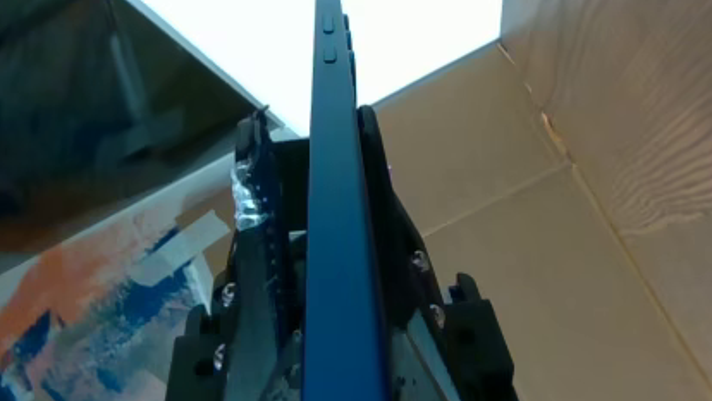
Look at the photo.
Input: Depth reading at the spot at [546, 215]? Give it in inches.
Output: 32.7 in
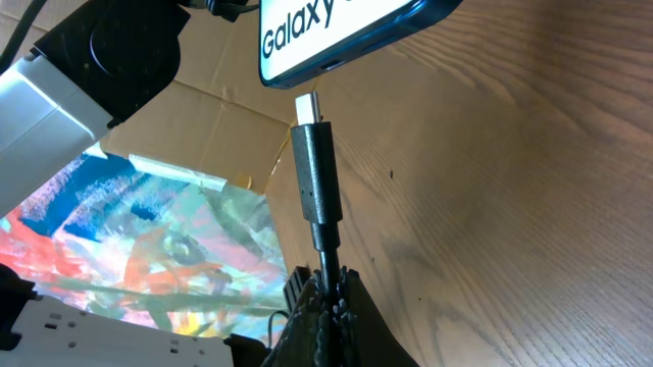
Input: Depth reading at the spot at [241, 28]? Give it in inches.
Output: 27.7 in
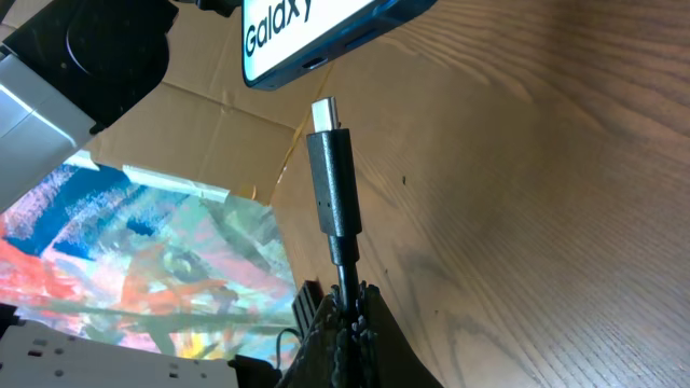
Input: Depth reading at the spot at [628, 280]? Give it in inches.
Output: 9.2 in
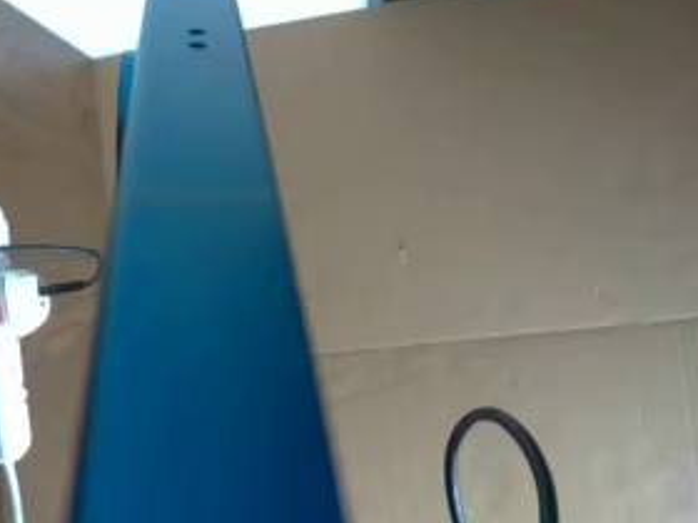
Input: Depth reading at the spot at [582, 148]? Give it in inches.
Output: 38.7 in
